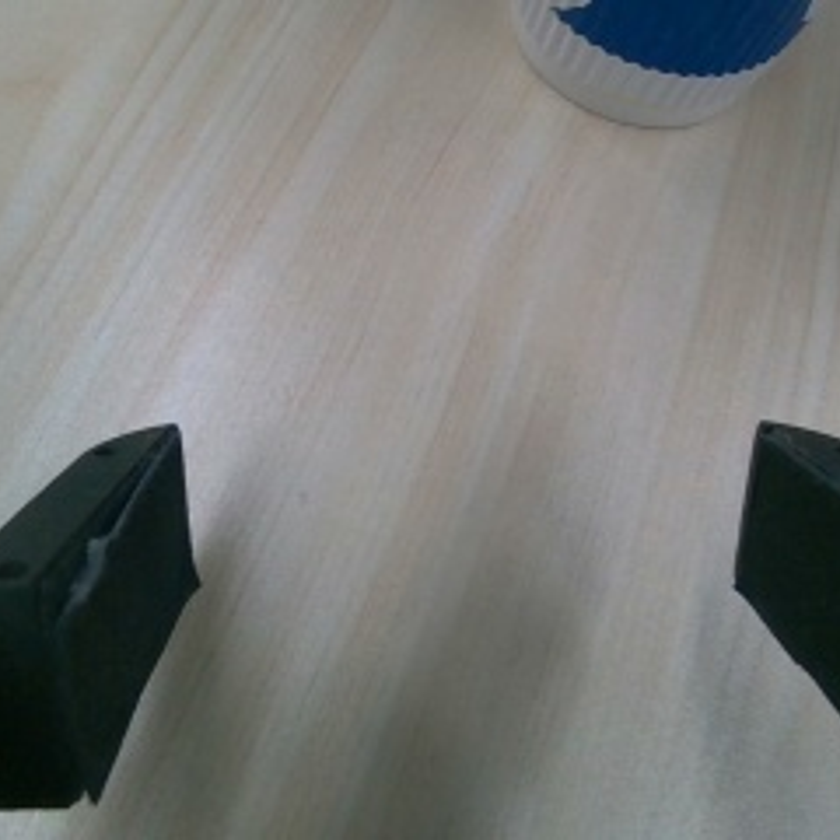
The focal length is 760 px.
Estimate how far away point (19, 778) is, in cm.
6.7
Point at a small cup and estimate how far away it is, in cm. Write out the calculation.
Location: (652, 61)
Endpoints: (533, 63), (771, 63)
Span in pixels = 771 − 533 = 238 px
Actual span ≈ 4.7 cm
Depth = focal length × actual span / span in pixels = 760 × 4.7 / 238 = 15.0 cm
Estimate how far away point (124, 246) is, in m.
0.136
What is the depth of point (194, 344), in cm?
13.1
